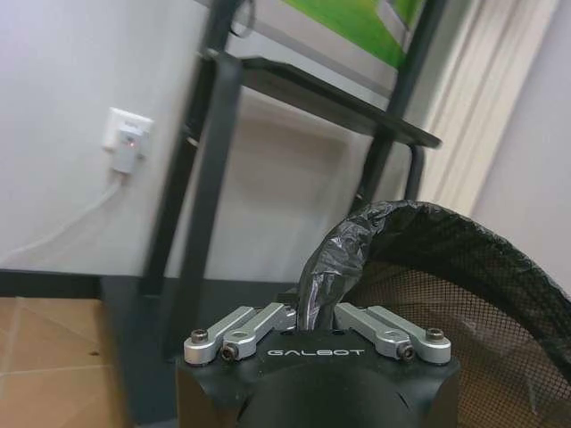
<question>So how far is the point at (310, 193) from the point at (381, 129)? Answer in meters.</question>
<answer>Just about 0.305 meters.</answer>
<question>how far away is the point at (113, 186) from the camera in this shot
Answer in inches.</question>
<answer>Its depth is about 29.8 inches.</answer>
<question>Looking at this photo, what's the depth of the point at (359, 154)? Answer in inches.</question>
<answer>I'd estimate 42.1 inches.</answer>
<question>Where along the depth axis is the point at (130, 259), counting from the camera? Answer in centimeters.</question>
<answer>It's about 82.9 centimeters away.</answer>
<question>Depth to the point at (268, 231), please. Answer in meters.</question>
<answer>The point at (268, 231) sits about 0.998 meters away.</answer>
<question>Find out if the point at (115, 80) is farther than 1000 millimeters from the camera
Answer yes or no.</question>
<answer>No</answer>
